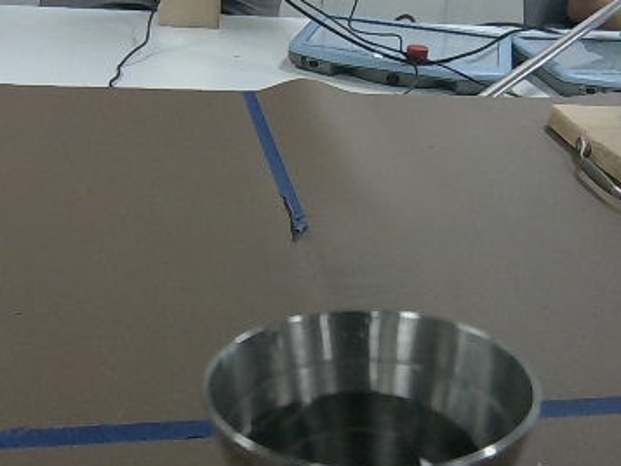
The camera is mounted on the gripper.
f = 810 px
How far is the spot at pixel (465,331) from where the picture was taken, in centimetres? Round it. Depth: 14 centimetres.
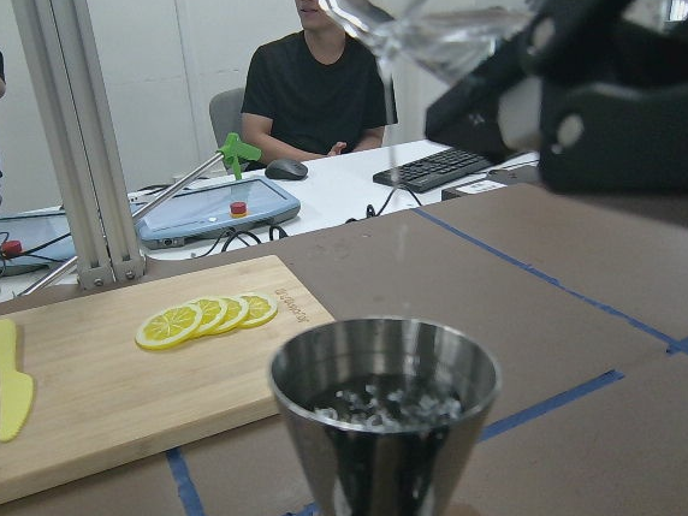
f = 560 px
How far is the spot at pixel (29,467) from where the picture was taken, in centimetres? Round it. Depth: 35 centimetres.
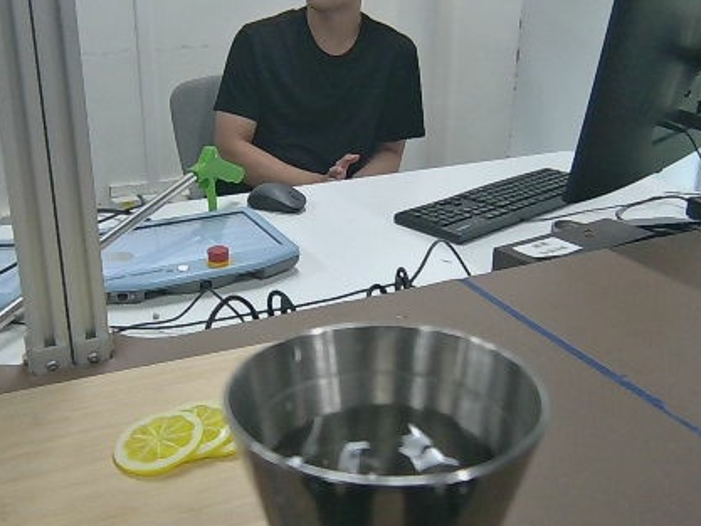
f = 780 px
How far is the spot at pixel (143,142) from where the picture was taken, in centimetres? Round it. Depth: 256 centimetres.
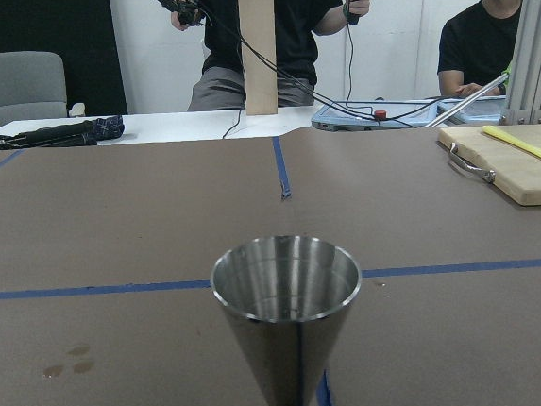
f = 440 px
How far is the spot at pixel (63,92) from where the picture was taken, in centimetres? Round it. Depth: 225 centimetres.
